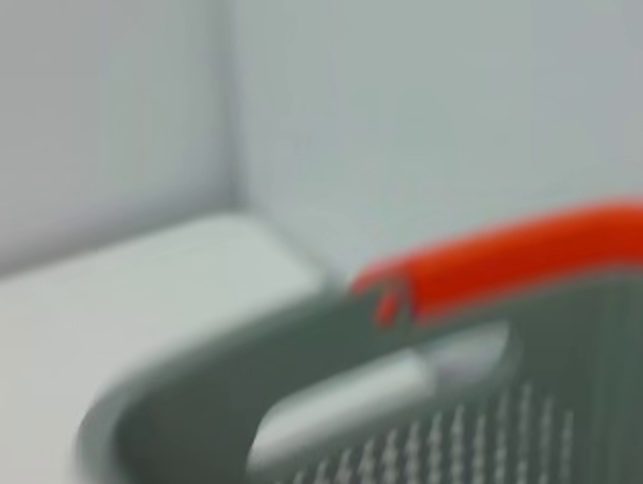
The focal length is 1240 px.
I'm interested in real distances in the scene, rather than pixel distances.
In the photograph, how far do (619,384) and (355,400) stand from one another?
7.75 inches

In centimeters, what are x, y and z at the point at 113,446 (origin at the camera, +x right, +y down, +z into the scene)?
(-5.9, 5.7, 36.0)

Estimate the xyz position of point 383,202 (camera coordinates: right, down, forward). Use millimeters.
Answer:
(35, -22, 697)

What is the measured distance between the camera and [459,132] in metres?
0.612

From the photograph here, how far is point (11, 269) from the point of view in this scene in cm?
79.4

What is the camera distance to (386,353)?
17.69 inches

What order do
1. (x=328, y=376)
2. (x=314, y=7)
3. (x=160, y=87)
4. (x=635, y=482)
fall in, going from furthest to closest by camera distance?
(x=160, y=87) > (x=314, y=7) > (x=635, y=482) > (x=328, y=376)

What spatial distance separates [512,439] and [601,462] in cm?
4.7

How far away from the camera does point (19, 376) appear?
0.698 meters

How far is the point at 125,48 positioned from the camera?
2.480 ft

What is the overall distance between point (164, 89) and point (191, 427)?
1.352 ft

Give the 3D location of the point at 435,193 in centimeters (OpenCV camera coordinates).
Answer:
(6.0, -2.5, 64.9)

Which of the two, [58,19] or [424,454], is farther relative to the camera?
[58,19]

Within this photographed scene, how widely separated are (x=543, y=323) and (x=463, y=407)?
45 mm

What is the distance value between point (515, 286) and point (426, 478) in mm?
88

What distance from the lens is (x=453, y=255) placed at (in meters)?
0.444

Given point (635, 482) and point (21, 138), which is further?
point (21, 138)

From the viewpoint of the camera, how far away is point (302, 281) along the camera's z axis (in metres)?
0.774

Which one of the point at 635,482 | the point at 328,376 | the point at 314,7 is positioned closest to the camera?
the point at 328,376

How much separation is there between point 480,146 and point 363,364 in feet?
0.625

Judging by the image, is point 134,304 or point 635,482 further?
point 134,304

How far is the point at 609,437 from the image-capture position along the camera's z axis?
521 mm

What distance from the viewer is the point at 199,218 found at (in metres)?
0.840
